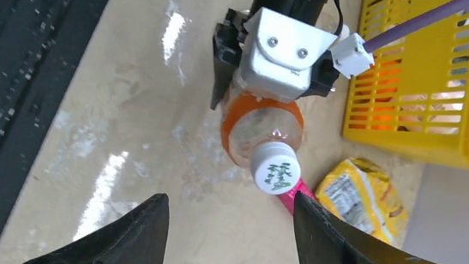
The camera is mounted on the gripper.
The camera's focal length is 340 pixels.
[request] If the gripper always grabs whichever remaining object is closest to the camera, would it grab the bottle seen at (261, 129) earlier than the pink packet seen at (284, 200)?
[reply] yes
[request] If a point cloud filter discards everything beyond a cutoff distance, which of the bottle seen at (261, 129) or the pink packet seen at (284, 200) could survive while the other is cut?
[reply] the bottle
